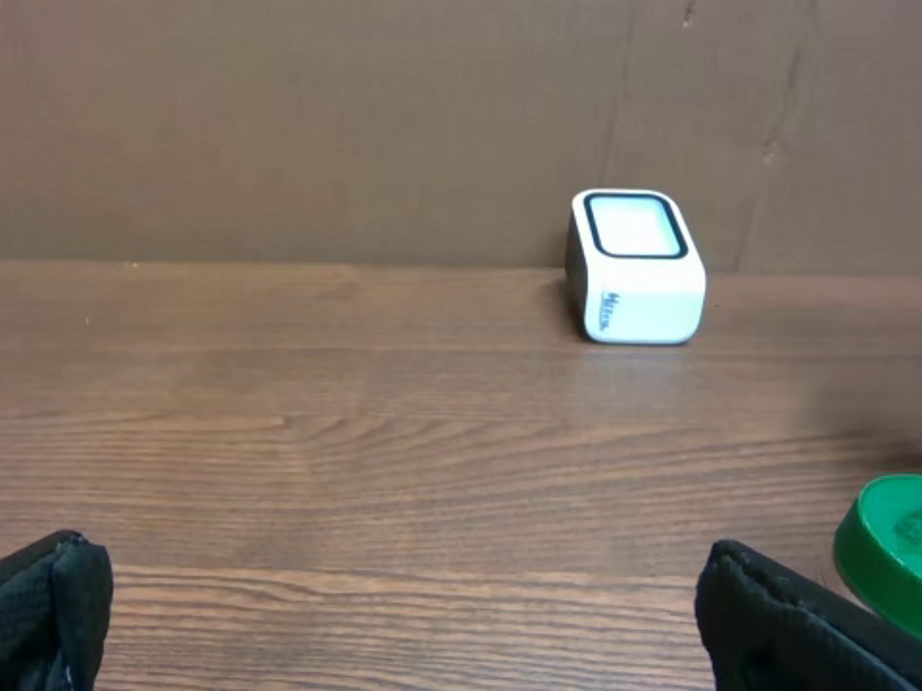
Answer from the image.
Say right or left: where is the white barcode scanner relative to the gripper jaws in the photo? Right
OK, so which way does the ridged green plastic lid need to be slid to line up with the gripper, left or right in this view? Left
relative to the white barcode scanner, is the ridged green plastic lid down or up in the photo Down
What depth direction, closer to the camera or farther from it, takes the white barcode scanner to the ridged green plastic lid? Closer
